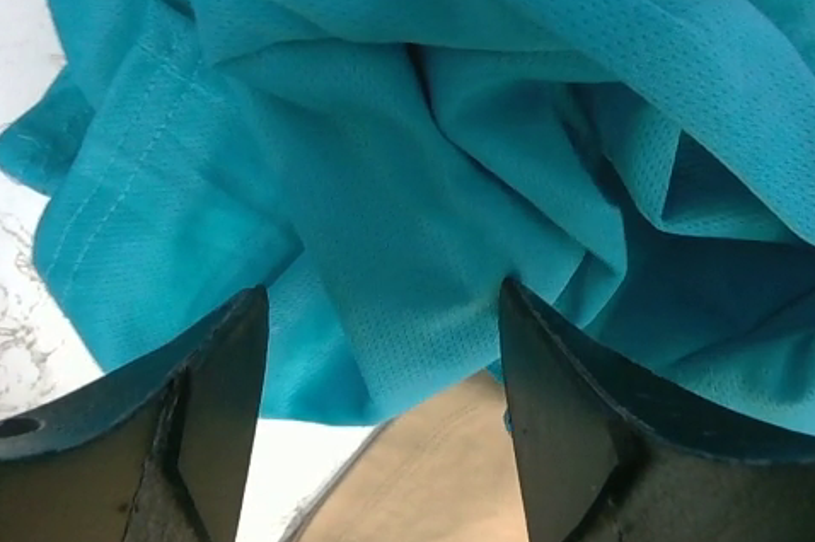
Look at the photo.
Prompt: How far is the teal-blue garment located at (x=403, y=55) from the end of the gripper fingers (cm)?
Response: Roughly 5 centimeters.

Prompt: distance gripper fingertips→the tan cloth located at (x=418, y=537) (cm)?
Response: Roughly 18 centimeters.

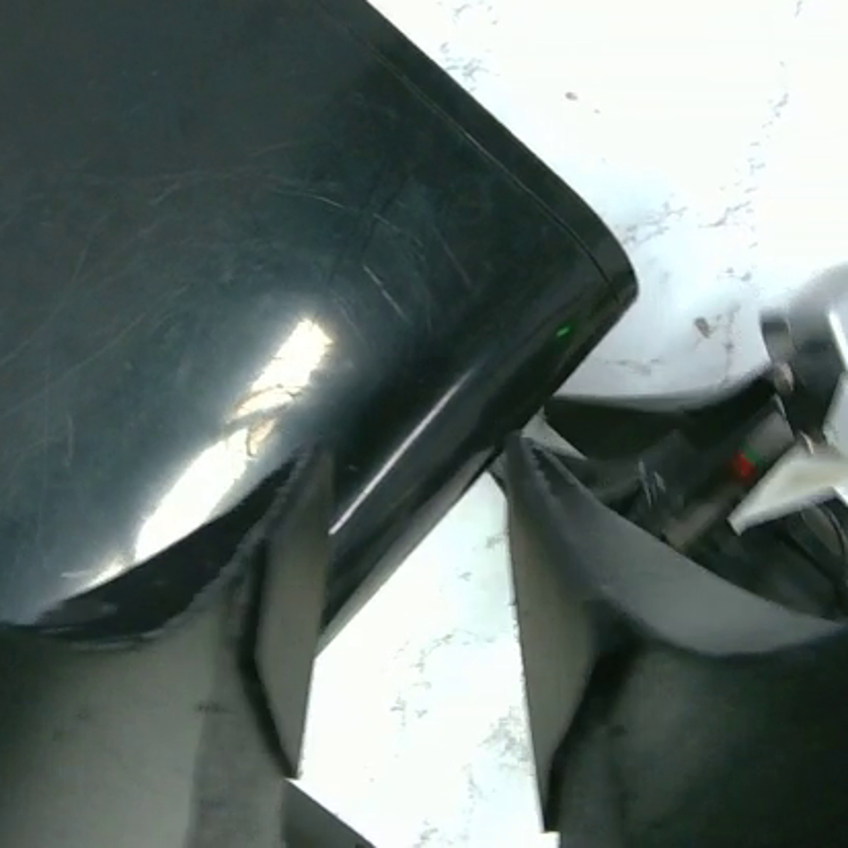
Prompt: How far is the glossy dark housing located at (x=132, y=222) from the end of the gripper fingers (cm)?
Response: Roughly 9 centimeters.

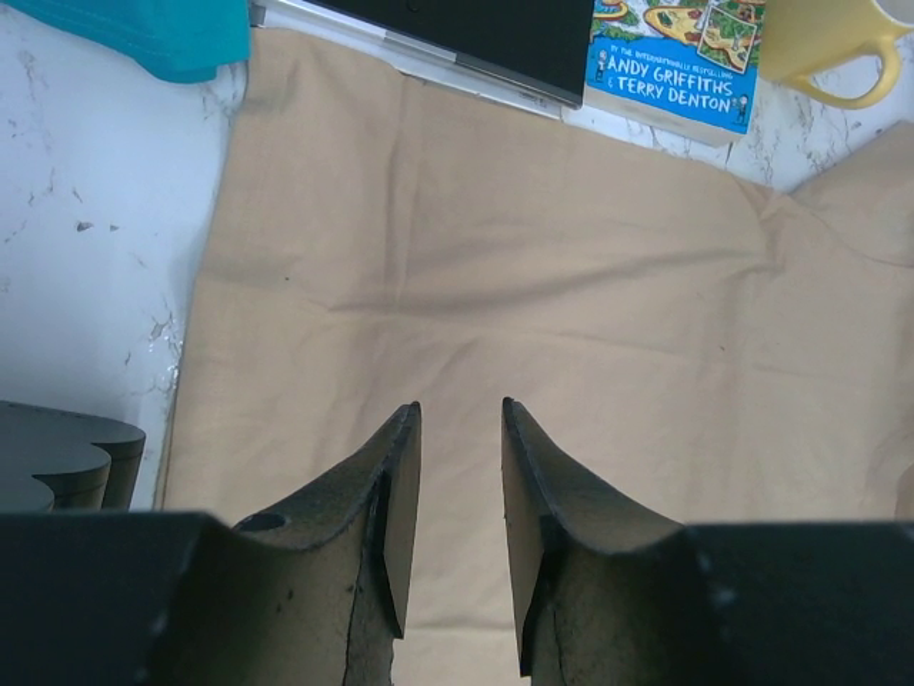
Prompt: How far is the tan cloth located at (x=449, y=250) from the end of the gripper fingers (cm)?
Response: Roughly 23 centimeters.

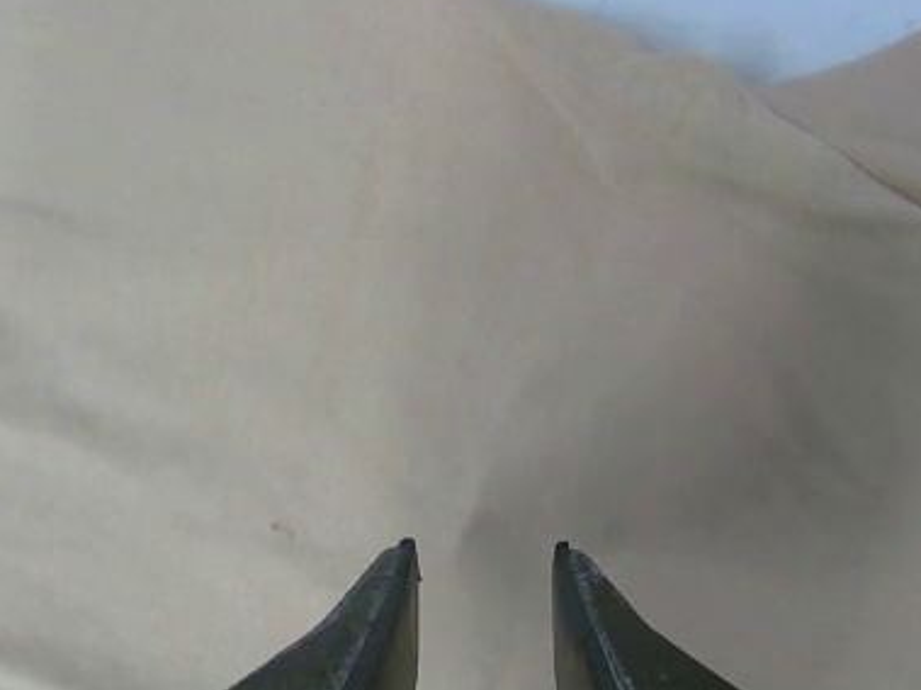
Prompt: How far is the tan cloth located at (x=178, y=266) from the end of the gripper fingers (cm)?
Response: Roughly 8 centimeters.

